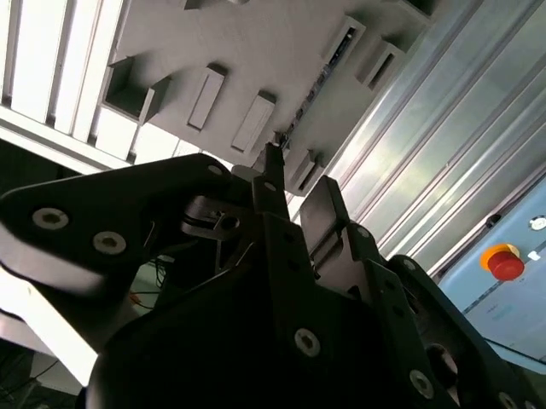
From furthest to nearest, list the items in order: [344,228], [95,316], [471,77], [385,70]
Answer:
1. [471,77]
2. [385,70]
3. [344,228]
4. [95,316]

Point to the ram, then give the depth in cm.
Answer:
(328, 67), 26.2 cm

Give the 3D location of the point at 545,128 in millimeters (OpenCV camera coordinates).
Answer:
(247, -67, 302)

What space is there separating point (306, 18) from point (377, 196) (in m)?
0.18

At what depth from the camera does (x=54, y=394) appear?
188.6 centimetres

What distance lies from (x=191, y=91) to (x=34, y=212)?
0.802 feet

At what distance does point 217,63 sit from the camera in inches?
10.99

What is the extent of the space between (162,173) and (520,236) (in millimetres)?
359

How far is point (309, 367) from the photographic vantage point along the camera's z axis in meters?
0.06

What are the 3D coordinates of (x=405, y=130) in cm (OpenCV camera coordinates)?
(12.3, -6.5, 30.9)

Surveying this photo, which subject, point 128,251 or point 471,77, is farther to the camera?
point 471,77

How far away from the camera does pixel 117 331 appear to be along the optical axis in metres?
0.07

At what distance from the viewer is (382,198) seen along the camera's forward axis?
0.35 m

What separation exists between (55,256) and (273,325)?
4.4 cm

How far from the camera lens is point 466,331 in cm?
10.0

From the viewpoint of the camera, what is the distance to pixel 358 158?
0.33 m

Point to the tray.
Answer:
[212, 35]

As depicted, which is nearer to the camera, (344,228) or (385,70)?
(344,228)

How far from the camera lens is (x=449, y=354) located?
99 millimetres
